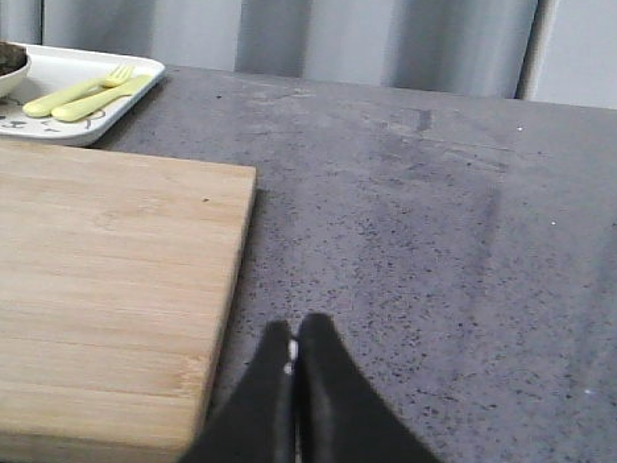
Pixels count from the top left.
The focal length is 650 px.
As far as I can tell, the spot at (201, 230) is 329mm from the camera.
distance from the spot at (539, 347) to the spot at (418, 132) is roughly 319mm
In camera coordinates, the spot at (297, 397) has a depth of 90mm.
The distance separating the spot at (297, 397) and the spot at (46, 160) is roughly 344mm.
Taking depth into account, the spot at (201, 230) and the spot at (332, 206) are 113mm apart.
In this photo, of the spot at (533, 286) and the spot at (539, 347), the one closer to the camera is the spot at (539, 347).
The estimated depth of the spot at (418, 132) from the camera is 587mm.
